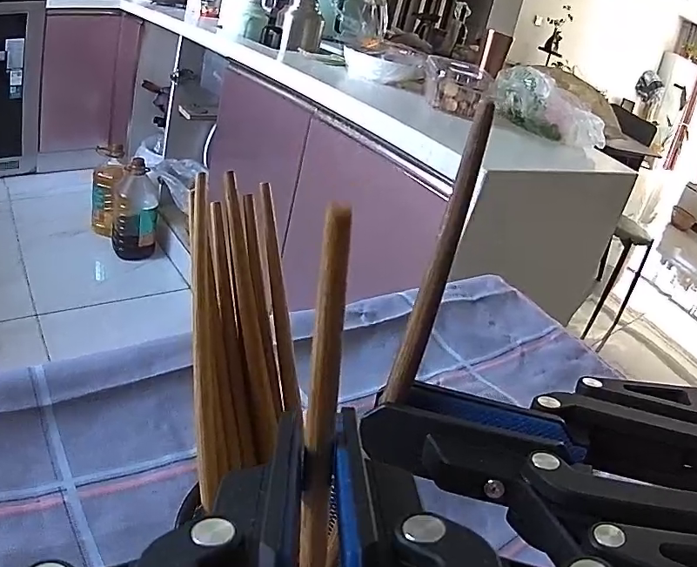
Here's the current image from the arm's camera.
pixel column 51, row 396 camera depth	31.0 centimeters
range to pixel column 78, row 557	23.6 centimeters
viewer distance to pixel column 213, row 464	18.8 centimeters
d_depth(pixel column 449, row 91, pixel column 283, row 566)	89.8 centimeters
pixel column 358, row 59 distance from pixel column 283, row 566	113.0 centimeters
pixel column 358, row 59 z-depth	107.7 centimeters
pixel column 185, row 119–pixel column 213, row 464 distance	164.2 centimeters
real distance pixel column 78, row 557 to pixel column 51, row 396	11.7 centimeters
